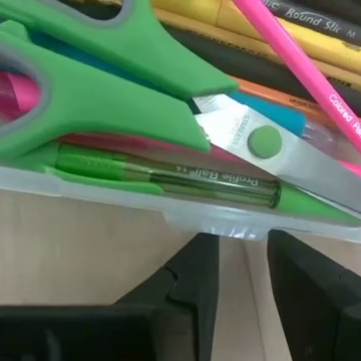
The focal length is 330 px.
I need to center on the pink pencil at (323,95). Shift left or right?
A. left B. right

B

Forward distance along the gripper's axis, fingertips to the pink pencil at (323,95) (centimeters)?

0.8 cm

